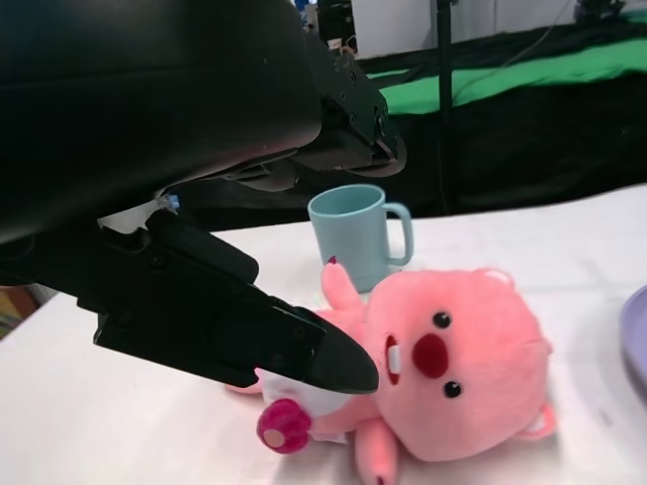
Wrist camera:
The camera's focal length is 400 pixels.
1. What depth would a depth sensor at the camera report for the surface at (x=561, y=271)?
[A] 125.3 cm
[B] 70.4 cm
[C] 39.6 cm
[C]
2. What depth does the camera see the surface at (x=95, y=47) at?
[A] 14.1 cm
[B] 5.4 cm
[C] 3.3 cm
[D] 8.7 cm
[B]
3. I wonder if the surface at (x=614, y=316) is further away from the camera than the surface at (x=432, y=209).
[A] No
[B] Yes
[A]
4. please estimate depth for the surface at (x=242, y=65)
[A] 4.3 cm
[B] 2.6 cm
[C] 7.0 cm
[D] 1.6 cm
[C]
5. Using depth, how far is the surface at (x=191, y=134) from the surface at (x=481, y=367)?
[A] 14.0 cm
[B] 9.5 cm
[C] 20.8 cm
[C]
6. Could you tell me how far apart the surface at (x=242, y=65) and the surface at (x=95, y=47) really are?
[A] 1.3 cm
[B] 4.4 cm
[C] 2.4 cm
[C]
7. What's the distance from my viewpoint to the surface at (x=191, y=134)?
[A] 4.3 cm
[B] 6.5 cm
[C] 14.9 cm
[D] 9.8 cm
[B]
